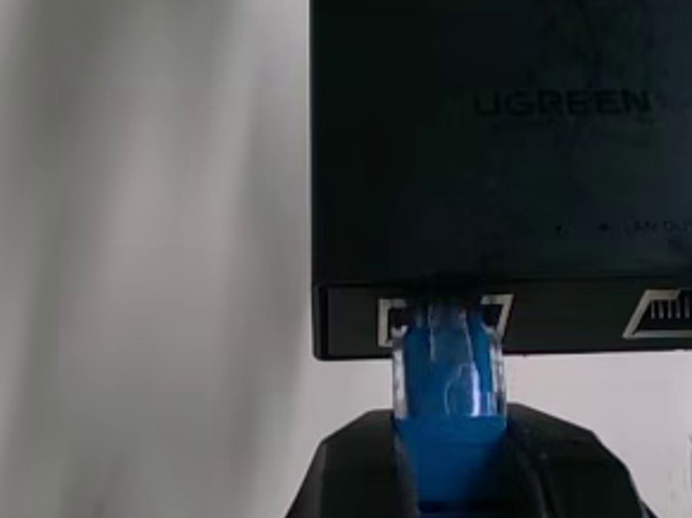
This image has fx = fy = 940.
1. Please determine how far apart point column 550, row 500 and point column 403, row 148 are. (Unit: inches) Format: JSON
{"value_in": 2.0}
2. Check the photo: how much farther is point column 63, row 333 than point column 550, row 500? (Unit: inches) Format: JSON
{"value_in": 2.7}
3. Straight-line distance, point column 51, row 174 to point column 217, row 478? (Unit: inches) Format: JSON
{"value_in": 2.3}
4. does point column 120, row 260 exceed 2.7 inches in distance from the camera
Format: JSON
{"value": true}
5. What depth does the camera see point column 51, row 174 at? (Unit: inches) Format: JSON
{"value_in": 6.0}
6. How far into the scene is point column 403, row 148, counting from the camera? (Unit: inches) Format: JSON
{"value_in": 4.4}
7. How far off is point column 105, row 431 from point column 120, row 260? (Unit: inches) Format: JSON
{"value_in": 1.2}
8. For this image, determine the depth of point column 105, row 431. (Unit: inches) Format: JSON
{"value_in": 5.6}
